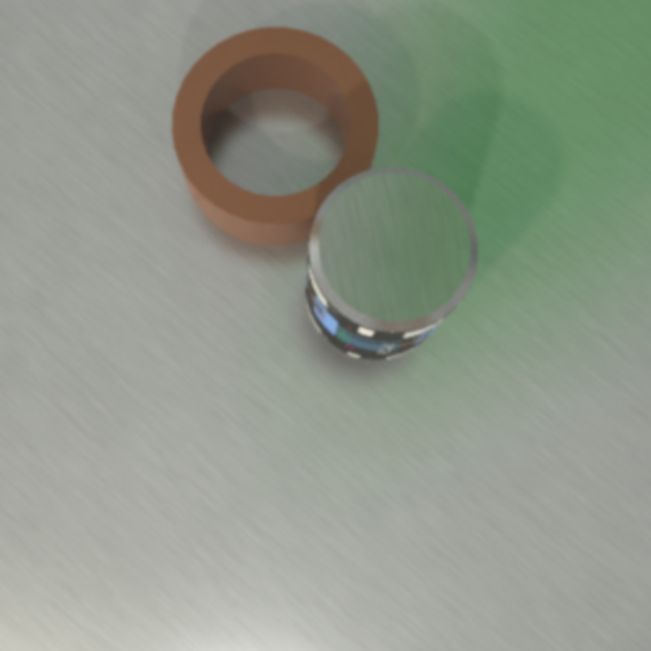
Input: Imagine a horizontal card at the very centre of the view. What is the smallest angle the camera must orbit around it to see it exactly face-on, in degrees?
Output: 9°
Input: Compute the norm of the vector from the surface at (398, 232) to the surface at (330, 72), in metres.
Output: 0.120 m
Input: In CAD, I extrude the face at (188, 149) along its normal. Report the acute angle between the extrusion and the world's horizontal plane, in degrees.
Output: 90°
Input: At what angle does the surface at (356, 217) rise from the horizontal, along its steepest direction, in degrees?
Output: 0°
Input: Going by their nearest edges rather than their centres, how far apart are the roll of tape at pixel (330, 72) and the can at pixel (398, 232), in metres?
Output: 0.005 m
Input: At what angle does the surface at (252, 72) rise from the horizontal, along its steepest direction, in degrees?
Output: 90°
